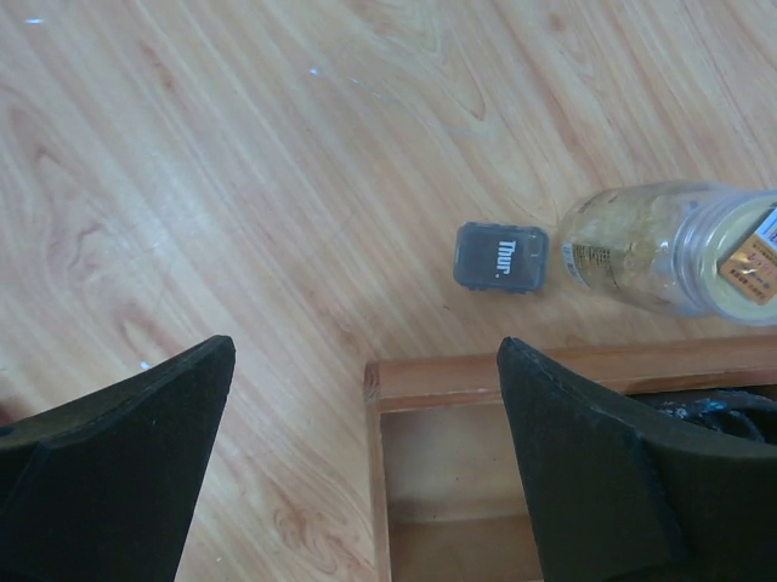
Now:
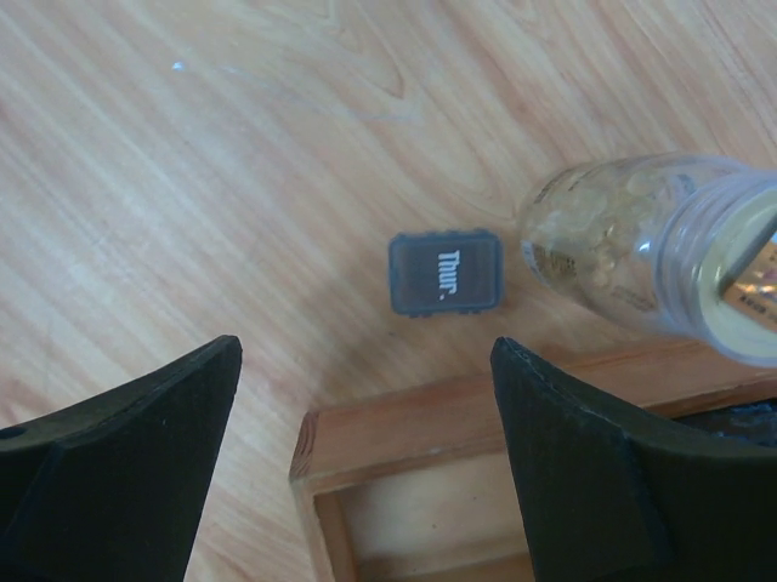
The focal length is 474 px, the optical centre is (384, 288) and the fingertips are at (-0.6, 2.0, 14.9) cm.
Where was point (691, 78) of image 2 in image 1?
[708, 136]
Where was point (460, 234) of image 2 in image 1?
[518, 229]
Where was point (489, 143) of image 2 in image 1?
[545, 165]
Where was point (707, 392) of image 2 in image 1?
[699, 373]
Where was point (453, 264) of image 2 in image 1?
[509, 251]
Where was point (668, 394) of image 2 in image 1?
[667, 372]
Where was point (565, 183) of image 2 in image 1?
[603, 199]
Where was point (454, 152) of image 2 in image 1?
[517, 168]
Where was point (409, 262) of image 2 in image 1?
[474, 245]
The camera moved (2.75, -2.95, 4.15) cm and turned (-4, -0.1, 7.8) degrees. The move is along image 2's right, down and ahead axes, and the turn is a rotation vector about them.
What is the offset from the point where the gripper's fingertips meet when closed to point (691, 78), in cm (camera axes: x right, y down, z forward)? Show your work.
Same point in image 1: (708, 136)
Lens distortion: small
With the camera's turn undone = (708, 136) rotated by (4, 0.1, -7.8) degrees = (692, 54)
Shift in y = 54 - 78 = -24 px
Pixels from centre = 54 - 288 = -234 px
Depth = (focal length * move down - pixels from centre * move ahead) / shift = (474 * (-2.95) - (-234) * 4.15) / (-24) = (-1398.3 - (-971.1)) / (-24) = -427.2 / (-24) = 17.8 cm
Right of the camera = (x - centre x) * depth / focal length = (691 - 384) * 17.8 / 474 = 11.5 cm
Down from the camera = (y - centre y) * depth / focal length = (78 - 288) * 17.8 / 474 = -7.9 cm
From the fingertips = (right, down, depth) - fingertips = (11.5, -7.9, 17.8) - (-0.6, 2.0, 14.9) = (12.1, -9.9, 2.9) cm
Between the fingers? no
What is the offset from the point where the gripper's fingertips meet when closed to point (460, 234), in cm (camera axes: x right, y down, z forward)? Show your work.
Same point in image 1: (518, 229)
Lens distortion: small
With the camera's turn undone = (518, 229) rotated by (4, 0.1, -7.8) degrees = (509, 177)
Shift in y = 177 - 234 = -57 px
Pixels from centre = 177 - 288 = -111 px
Depth = (focal length * move down - pixels from centre * move ahead) / shift = (474 * (-2.95) - (-111) * 4.15) / (-57) = (-1398.3 - (-460.65)) / (-57) = -937.65 / (-57) = 16.4 cm
Right of the camera = (x - centre x) * depth / focal length = (460 - 384) * 16.4 / 474 = 2.6 cm
Down from the camera = (y - centre y) * depth / focal length = (234 - 288) * 16.4 / 474 = -1.9 cm
From the fingertips = (right, down, depth) - fingertips = (2.6, -1.9, 16.4) - (-0.6, 2.0, 14.9) = (3.2, -3.9, 1.5) cm
Between the fingers? no
